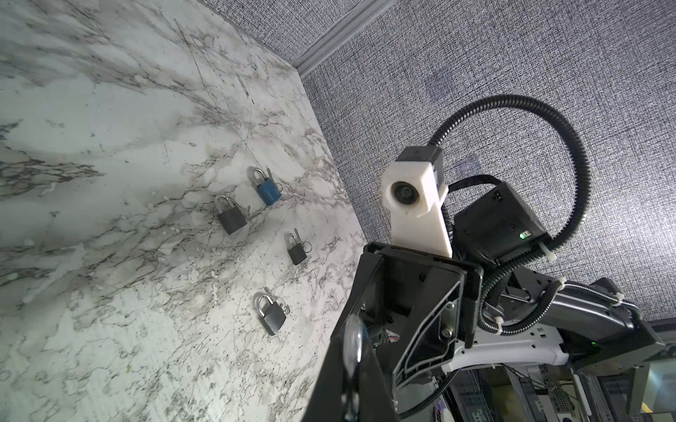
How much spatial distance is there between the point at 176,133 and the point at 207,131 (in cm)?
5.0

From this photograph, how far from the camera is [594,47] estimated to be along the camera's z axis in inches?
21.18

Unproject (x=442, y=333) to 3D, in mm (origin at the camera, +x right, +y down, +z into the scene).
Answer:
(69, 80, 173)

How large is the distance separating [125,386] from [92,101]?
0.833ft

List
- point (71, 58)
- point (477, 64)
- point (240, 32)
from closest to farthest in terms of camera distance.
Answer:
point (71, 58), point (240, 32), point (477, 64)

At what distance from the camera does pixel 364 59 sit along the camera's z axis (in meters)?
0.718

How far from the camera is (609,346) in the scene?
32.4 cm

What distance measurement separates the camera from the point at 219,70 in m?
0.418

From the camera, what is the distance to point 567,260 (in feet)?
2.038

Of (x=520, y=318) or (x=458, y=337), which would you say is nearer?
(x=458, y=337)

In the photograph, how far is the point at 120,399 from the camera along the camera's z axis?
184 millimetres

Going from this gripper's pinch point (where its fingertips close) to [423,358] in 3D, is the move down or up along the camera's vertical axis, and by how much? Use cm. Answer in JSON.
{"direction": "down", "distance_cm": 3.7}

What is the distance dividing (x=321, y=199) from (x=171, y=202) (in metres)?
0.336

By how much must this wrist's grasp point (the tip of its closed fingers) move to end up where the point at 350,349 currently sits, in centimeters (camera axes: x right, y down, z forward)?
(0.1, -0.9, -1.4)

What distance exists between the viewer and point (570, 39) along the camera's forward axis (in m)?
0.550

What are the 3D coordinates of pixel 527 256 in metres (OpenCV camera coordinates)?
(0.166, 0.034, 0.219)

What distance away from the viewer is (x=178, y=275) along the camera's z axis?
0.249 metres

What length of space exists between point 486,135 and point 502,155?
2.57 inches

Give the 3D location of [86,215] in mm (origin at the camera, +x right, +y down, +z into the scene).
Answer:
(-227, -1, 205)

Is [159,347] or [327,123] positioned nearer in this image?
[159,347]

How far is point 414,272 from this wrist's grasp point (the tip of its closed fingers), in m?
0.108

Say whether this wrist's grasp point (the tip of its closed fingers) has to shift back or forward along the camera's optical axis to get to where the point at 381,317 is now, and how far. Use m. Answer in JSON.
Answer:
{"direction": "forward", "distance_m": 0.110}

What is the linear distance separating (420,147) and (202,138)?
312 millimetres

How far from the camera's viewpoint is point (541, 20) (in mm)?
564

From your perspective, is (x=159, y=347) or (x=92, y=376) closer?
(x=92, y=376)

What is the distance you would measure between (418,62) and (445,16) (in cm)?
11.6

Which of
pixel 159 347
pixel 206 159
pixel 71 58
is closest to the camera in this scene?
pixel 159 347
